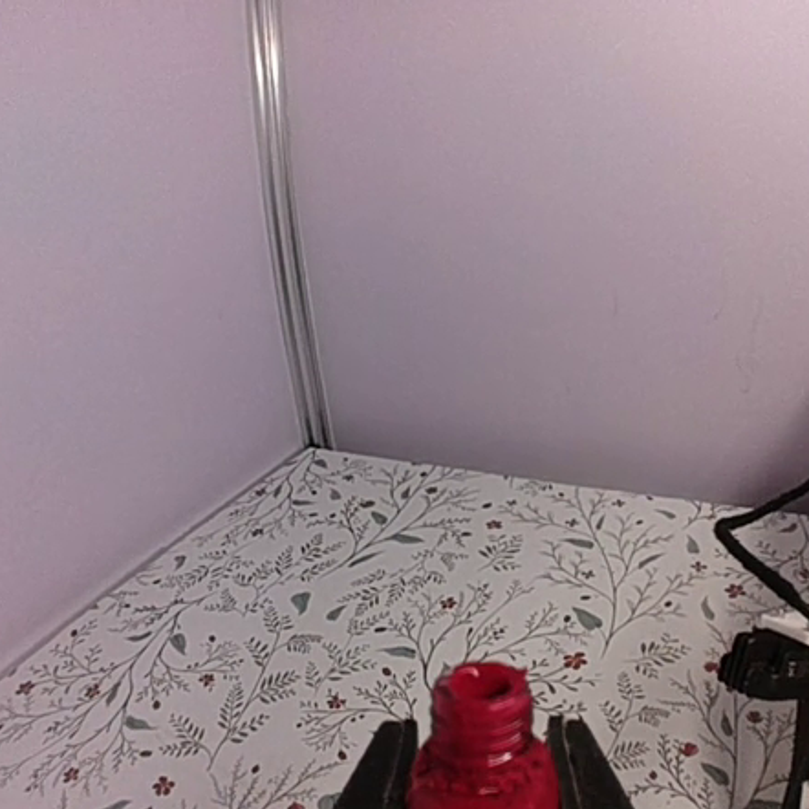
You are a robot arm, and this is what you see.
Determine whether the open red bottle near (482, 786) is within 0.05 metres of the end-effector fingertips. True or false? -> true
